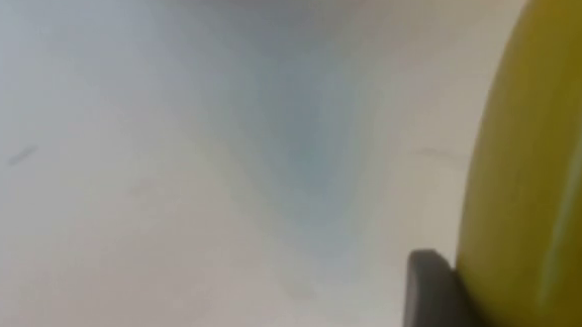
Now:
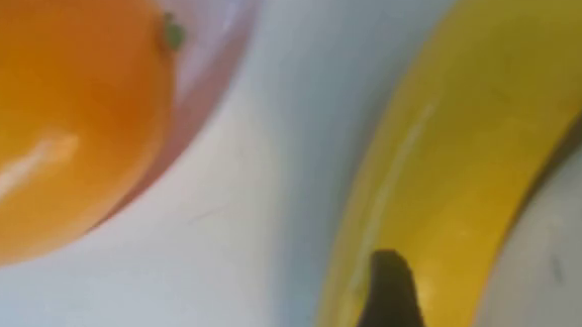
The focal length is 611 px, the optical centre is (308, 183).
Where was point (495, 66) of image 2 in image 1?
out of view
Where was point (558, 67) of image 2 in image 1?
out of view
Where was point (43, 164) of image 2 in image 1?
out of view
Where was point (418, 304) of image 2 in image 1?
on the gripper
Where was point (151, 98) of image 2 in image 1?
out of view
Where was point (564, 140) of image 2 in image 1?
out of view
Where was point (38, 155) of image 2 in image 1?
out of view
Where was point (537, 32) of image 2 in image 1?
out of view
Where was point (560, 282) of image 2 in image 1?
out of view
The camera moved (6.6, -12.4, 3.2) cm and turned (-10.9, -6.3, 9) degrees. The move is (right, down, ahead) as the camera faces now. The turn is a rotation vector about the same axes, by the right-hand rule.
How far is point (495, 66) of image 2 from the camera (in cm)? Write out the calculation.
In image 1: out of view, so can't triangulate
Depth by eye ≈ 15.3 cm
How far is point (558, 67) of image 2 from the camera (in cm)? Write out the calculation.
In image 1: out of view, so can't triangulate
Depth by eye ≈ 15.4 cm
